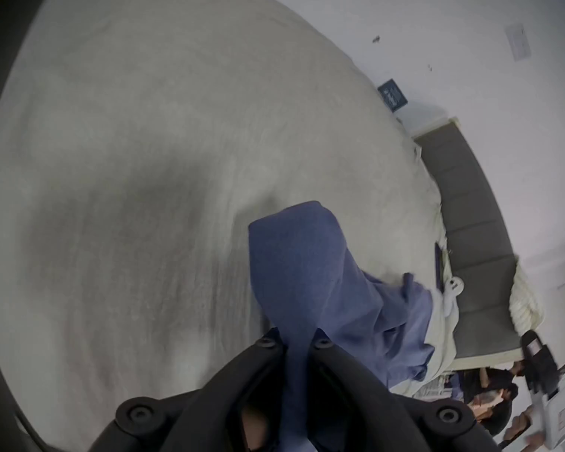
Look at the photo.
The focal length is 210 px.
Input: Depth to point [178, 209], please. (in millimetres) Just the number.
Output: 131
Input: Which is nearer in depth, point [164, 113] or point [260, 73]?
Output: point [164, 113]
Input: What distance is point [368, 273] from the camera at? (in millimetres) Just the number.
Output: 266
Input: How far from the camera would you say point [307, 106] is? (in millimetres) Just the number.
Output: 280
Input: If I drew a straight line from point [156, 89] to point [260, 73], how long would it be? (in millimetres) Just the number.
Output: 147
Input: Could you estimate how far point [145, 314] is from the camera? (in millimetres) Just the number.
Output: 100
